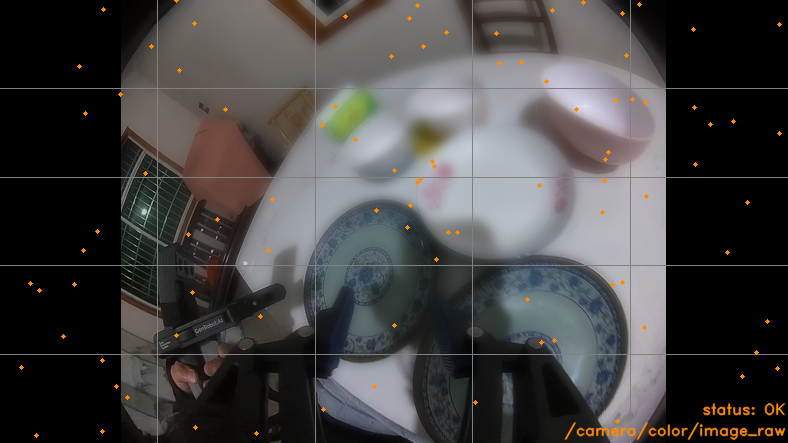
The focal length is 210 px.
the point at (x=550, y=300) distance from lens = 13.1 cm
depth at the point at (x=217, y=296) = 172.2 cm
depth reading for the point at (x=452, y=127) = 22.5 cm
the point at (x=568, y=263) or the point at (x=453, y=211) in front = The point at (x=568, y=263)
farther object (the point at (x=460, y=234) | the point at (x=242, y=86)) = The point at (x=242, y=86)
